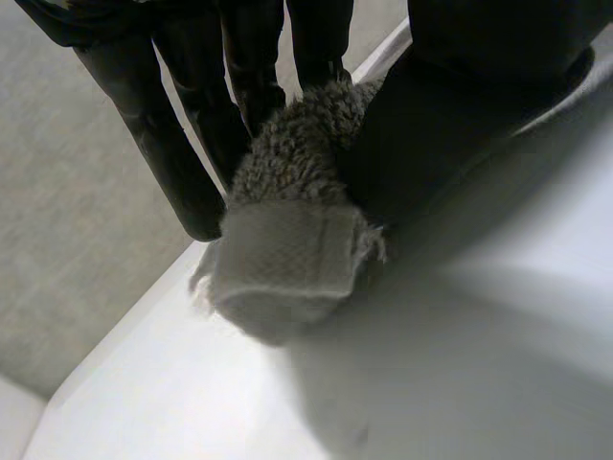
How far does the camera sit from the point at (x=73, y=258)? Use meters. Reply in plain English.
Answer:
In camera coordinates, the point at (x=73, y=258) has a depth of 0.570 meters.
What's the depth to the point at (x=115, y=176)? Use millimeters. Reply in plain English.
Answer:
The point at (x=115, y=176) sits 591 millimeters from the camera.
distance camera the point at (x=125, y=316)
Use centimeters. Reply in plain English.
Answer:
The estimated depth of the point at (x=125, y=316) from the camera is 57.8 centimeters.
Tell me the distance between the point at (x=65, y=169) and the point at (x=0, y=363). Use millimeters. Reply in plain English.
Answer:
A straight line from the point at (x=65, y=169) to the point at (x=0, y=363) would be 297 millimeters long.
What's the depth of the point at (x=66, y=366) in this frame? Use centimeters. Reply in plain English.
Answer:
In camera coordinates, the point at (x=66, y=366) has a depth of 56.4 centimeters.
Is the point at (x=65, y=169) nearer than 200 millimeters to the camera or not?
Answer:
No
